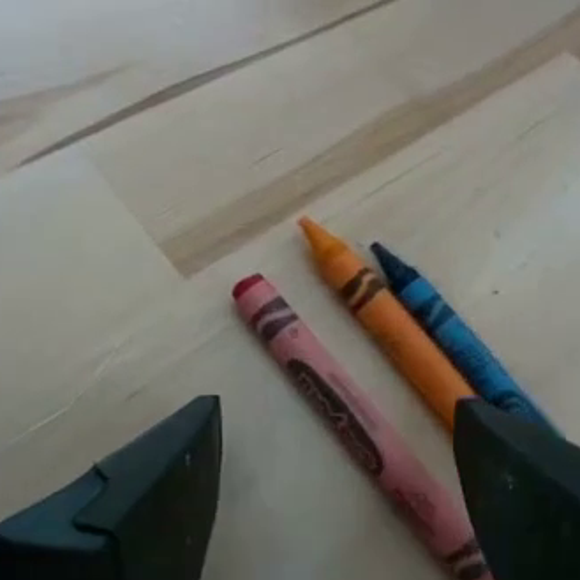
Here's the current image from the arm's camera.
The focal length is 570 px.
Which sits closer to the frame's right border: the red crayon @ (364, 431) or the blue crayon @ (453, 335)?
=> The blue crayon
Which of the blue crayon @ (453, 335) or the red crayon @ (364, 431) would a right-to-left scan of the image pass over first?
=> The blue crayon
